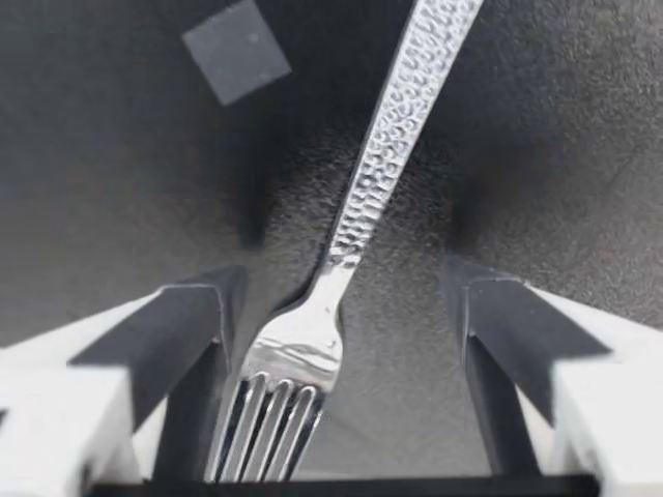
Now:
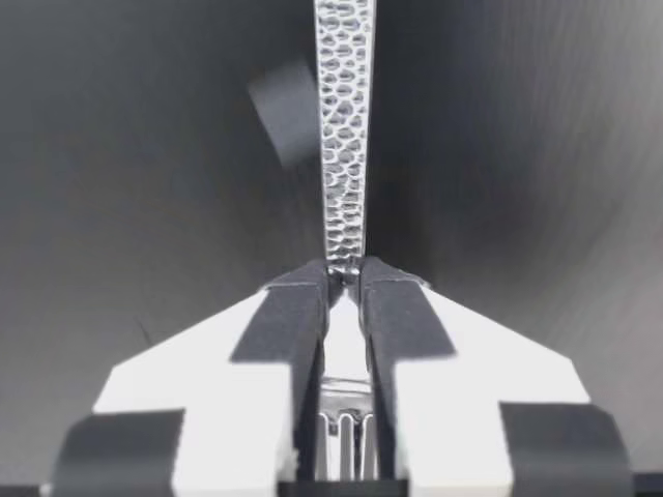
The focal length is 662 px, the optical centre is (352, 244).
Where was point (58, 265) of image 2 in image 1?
out of view
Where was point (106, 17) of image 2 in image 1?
out of view
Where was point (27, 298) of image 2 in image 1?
out of view
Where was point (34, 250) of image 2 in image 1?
out of view
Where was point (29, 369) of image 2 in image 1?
out of view
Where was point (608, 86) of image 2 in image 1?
out of view
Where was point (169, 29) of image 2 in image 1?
out of view
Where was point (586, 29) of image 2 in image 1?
out of view
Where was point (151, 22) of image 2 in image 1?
out of view
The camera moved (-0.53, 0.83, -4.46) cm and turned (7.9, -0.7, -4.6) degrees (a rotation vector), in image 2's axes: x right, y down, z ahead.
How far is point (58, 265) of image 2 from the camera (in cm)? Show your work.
Match in image 1: out of view, so can't triangulate
Depth ≈ 21.5 cm
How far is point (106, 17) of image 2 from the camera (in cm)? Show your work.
Match in image 1: out of view, so can't triangulate
Depth ≈ 18.7 cm
